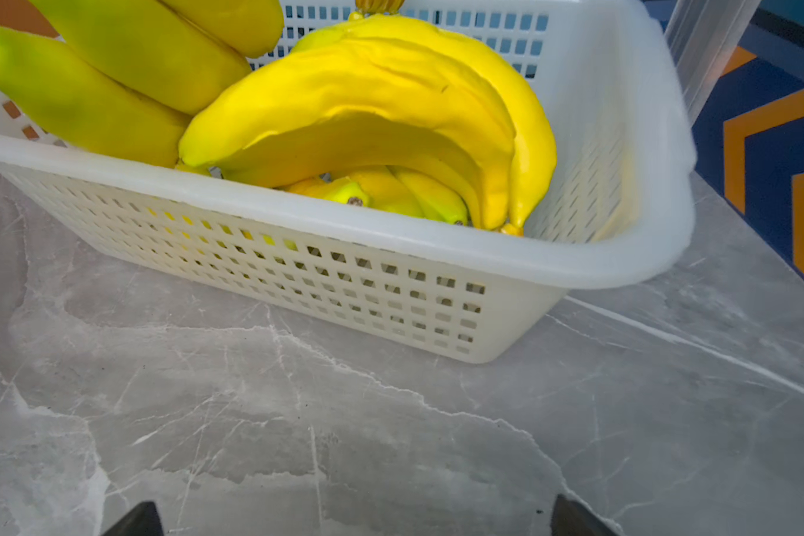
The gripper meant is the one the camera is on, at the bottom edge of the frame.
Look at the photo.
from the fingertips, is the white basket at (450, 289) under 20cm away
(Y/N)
Y
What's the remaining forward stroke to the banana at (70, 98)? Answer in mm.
99
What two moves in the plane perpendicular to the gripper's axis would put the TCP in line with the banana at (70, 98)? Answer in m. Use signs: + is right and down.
[-0.109, -0.084]
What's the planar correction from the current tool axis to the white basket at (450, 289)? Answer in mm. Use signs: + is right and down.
[33, -24]
